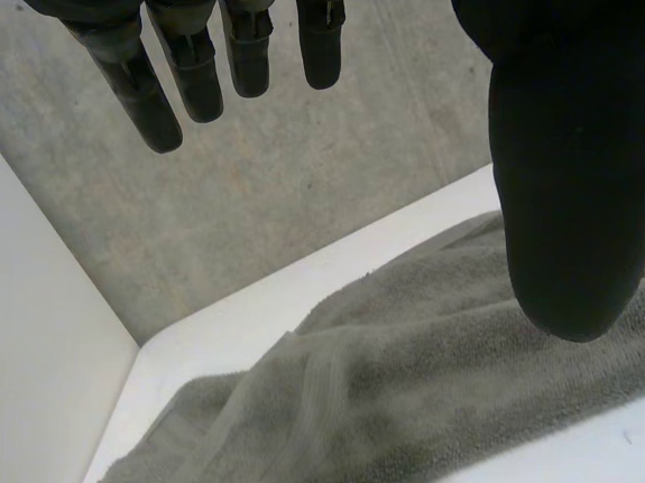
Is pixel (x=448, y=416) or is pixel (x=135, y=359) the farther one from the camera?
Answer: pixel (x=135, y=359)
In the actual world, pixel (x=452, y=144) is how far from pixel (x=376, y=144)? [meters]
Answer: approximately 0.129 m
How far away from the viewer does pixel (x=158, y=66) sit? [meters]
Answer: approximately 0.609 m
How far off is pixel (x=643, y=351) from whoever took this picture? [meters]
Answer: approximately 0.253 m
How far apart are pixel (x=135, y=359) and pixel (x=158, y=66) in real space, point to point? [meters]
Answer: approximately 0.420 m
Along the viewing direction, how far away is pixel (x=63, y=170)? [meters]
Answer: approximately 0.625 m
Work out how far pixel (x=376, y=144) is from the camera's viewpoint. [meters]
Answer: approximately 0.690 m
